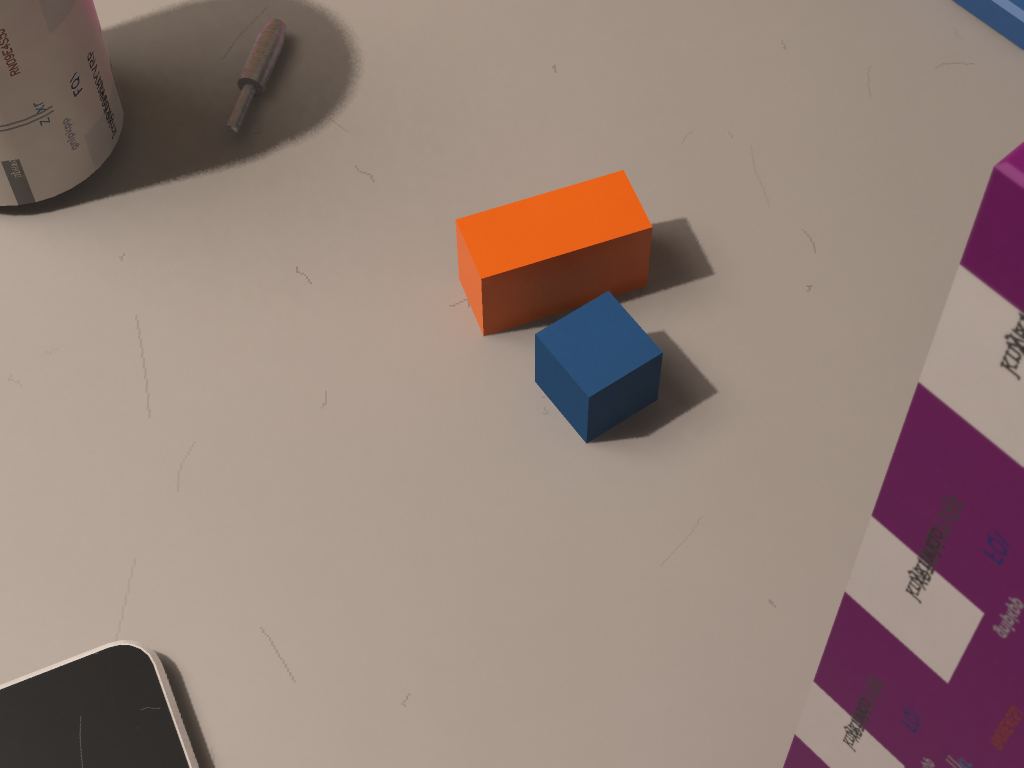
<question>For this image, determine the depth of the point at (x=320, y=325). Answer in cm. Round it. Reply in plain English.</question>
<answer>Its depth is about 51 cm.</answer>
<question>Which is further off, the plug at (x=257, y=70) or the block at (x=597, y=366)? Reply in plain English.</question>
<answer>The plug.</answer>
<question>At what distance from the camera does the point at (x=507, y=566) appear? Answer in cm. Round it. Reply in plain English.</question>
<answer>47 cm from the camera.</answer>
<question>Is distance camera to the point at (x=590, y=294) smaller than 20 cm?</question>
<answer>no</answer>
